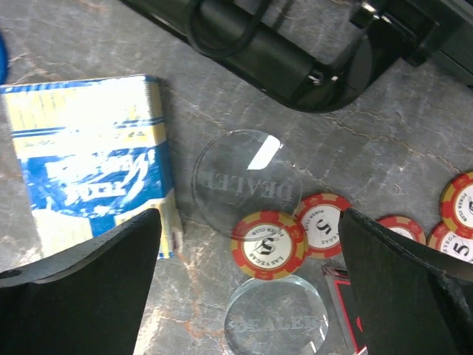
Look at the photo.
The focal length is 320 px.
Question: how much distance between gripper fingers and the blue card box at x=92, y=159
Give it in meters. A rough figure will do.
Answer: 0.08 m

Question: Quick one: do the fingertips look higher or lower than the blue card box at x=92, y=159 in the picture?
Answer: lower

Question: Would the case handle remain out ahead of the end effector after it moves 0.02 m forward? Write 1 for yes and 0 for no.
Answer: 1

